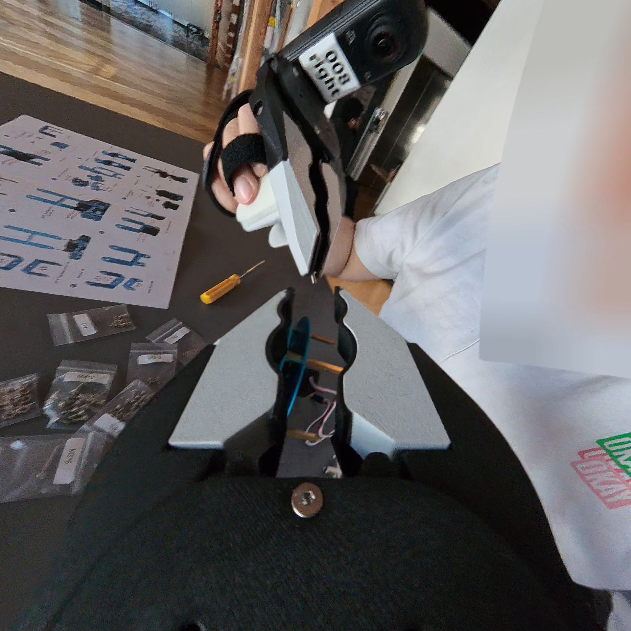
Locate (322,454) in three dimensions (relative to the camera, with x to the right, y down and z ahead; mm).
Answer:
(7, 148, 281)

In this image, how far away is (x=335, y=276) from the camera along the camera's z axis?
47.8 centimetres

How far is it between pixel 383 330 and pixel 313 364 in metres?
0.124

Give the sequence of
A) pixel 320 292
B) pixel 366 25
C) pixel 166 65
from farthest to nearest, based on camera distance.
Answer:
pixel 166 65
pixel 320 292
pixel 366 25

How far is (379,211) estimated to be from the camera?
10.946 ft

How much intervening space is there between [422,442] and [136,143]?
0.766 meters

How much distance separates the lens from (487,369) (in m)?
0.257

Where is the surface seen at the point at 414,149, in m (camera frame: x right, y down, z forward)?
(1.076, -1.807, 2.885)

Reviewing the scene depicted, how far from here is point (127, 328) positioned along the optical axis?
28.5 cm

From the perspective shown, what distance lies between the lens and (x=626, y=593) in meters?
0.185

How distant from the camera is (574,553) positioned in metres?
0.196

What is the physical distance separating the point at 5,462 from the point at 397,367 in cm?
27.4

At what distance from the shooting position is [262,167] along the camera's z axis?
17.0 centimetres

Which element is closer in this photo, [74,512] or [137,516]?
[137,516]

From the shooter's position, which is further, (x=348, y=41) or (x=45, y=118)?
(x=45, y=118)

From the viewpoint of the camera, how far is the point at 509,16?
210.7 centimetres

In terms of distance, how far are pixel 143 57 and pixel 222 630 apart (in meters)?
7.333

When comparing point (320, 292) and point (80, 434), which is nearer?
point (80, 434)

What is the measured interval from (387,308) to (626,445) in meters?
0.253

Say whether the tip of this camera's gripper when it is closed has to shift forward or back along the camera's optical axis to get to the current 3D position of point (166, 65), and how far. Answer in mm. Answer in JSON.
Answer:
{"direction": "forward", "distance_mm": 4807}

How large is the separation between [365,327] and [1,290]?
36.5 cm

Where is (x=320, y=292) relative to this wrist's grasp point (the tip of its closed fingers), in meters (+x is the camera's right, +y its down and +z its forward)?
(0.010, -0.027, 0.327)

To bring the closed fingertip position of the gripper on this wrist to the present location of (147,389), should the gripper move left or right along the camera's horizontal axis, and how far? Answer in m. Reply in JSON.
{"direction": "left", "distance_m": 0.159}

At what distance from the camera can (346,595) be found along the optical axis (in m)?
0.040

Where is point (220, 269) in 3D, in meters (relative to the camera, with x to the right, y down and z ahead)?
(-0.147, -0.071, 0.410)

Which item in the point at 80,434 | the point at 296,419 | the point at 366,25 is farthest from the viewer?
the point at 296,419

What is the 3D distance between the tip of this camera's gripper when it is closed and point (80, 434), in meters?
0.220
